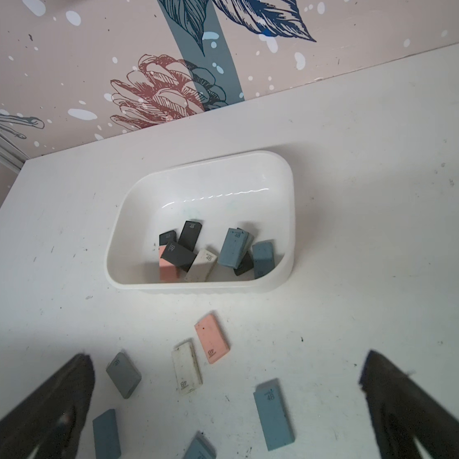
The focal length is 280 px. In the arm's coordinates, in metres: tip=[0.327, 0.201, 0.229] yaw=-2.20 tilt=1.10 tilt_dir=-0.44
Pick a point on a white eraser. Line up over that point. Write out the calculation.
White eraser: at (186, 367)
Spot straight below the gripper: (306, 398)
Offset right in the image ~ -0.125 m
Offset up in the image ~ 0.028 m
Image right, in the arm's axes = (cos(yaw), sin(yaw)) = (cos(-2.20), sin(-2.20)) = (-0.589, -0.808)
Image up, in the arm's axes = (-sin(yaw), cos(yaw)) = (0.808, -0.589)
Move = offset right * image right + offset up * image up = -0.125 * (-0.589, -0.808) + 0.028 * (0.808, -0.589) = (0.096, 0.085) m
Goal = tip + move = (0.327, 0.201) + (0.096, 0.085) = (0.423, 0.286) m
Distance to move = sqrt(0.096**2 + 0.085**2) = 0.128 m
Already lined up (within 0.02 m)? 0.128 >= 0.02, so no
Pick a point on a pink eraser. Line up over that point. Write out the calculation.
Pink eraser: at (212, 338)
Spot straight below the gripper: (306, 398)
Offset right in the image ~ -0.095 m
Offset up in the image ~ 0.054 m
Image right, in the arm's axes = (cos(yaw), sin(yaw)) = (cos(-2.20), sin(-2.20)) = (-0.589, -0.808)
Image up, in the arm's axes = (-sin(yaw), cos(yaw)) = (0.808, -0.589)
Move = offset right * image right + offset up * image up = -0.095 * (-0.589, -0.808) + 0.054 * (0.808, -0.589) = (0.100, 0.045) m
Goal = tip + move = (0.327, 0.201) + (0.100, 0.045) = (0.427, 0.246) m
Distance to move = sqrt(0.100**2 + 0.045**2) = 0.110 m
Already lined up (within 0.02 m)? 0.110 >= 0.02, so no
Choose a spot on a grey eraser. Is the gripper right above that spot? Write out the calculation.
Grey eraser: at (123, 374)
Spot straight below the gripper: (306, 398)
Offset right in the image ~ -0.211 m
Offset up in the image ~ 0.023 m
Image right, in the arm's axes = (cos(yaw), sin(yaw)) = (cos(-2.20), sin(-2.20)) = (-0.589, -0.808)
Image up, in the arm's axes = (-sin(yaw), cos(yaw)) = (0.808, -0.589)
Move = offset right * image right + offset up * image up = -0.211 * (-0.589, -0.808) + 0.023 * (0.808, -0.589) = (0.143, 0.157) m
Goal = tip + move = (0.327, 0.201) + (0.143, 0.157) = (0.470, 0.358) m
Distance to move = sqrt(0.143**2 + 0.157**2) = 0.212 m
Lined up (within 0.02 m)? 0.212 >= 0.02, so no
